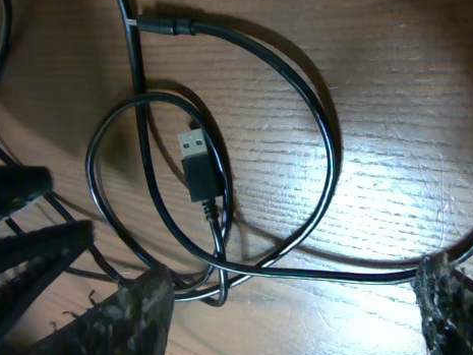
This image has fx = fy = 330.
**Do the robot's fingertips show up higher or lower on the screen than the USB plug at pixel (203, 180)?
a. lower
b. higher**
a.

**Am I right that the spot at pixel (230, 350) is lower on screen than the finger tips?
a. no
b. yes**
b.

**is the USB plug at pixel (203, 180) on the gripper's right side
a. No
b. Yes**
a.

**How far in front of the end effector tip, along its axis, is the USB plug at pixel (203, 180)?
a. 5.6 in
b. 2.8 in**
b.

